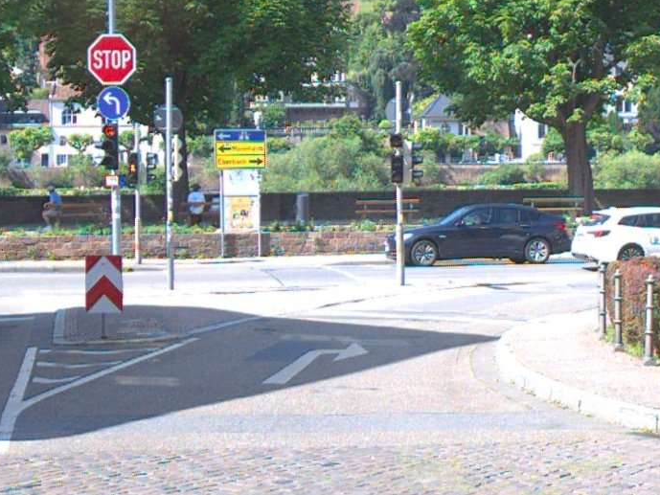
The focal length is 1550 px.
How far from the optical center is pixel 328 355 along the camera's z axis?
18.6 m

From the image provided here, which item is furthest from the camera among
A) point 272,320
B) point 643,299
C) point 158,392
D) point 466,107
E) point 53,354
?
point 466,107

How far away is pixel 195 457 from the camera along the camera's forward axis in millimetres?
10685

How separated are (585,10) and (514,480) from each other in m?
42.2

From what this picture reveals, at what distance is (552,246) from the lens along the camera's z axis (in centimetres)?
4091

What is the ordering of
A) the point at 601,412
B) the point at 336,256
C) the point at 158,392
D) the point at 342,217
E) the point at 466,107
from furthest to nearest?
the point at 466,107
the point at 342,217
the point at 336,256
the point at 158,392
the point at 601,412

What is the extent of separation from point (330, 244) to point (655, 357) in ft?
98.7

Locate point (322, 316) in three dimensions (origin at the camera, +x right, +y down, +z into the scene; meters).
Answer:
(-0.12, 1.05, 24.73)

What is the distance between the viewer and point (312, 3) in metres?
49.5

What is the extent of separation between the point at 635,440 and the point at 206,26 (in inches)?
1618

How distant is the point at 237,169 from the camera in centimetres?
4570

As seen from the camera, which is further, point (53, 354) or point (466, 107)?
point (466, 107)

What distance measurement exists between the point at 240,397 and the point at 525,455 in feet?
14.9

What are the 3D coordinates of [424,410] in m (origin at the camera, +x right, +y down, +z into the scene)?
(0.81, 1.33, 13.16)

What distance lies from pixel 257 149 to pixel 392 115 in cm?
1313

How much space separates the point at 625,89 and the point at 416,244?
13370mm

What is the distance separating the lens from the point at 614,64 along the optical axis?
168ft

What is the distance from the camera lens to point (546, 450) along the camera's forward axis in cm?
1070

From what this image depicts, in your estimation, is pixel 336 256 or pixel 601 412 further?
pixel 336 256

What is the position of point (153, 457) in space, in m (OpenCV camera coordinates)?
(-1.20, 1.36, 10.55)

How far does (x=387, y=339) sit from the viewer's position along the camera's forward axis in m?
20.9

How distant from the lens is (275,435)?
38.6 ft

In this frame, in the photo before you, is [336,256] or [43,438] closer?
[43,438]
